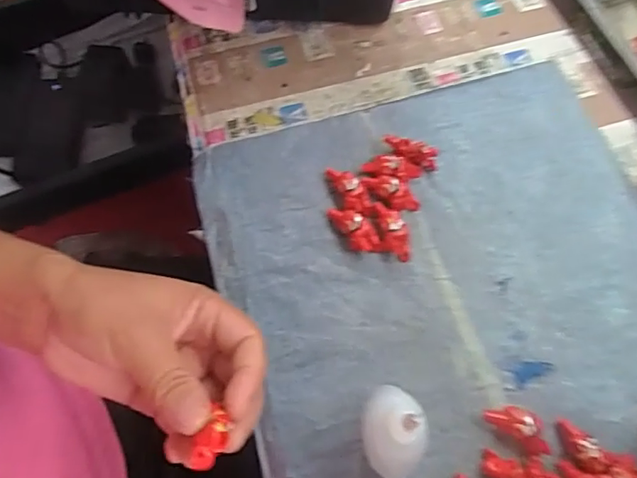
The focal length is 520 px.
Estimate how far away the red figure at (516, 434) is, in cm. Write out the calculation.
Edge pixels: (488, 409), (550, 454)
Actual size ≈ 4.4 cm
Size in the image = √((550 − 488)² + (454 − 409)²) = 77 px
Depth = focal length × actual size / size in the image = 520 × 4.4 / 77 = 29.7 cm
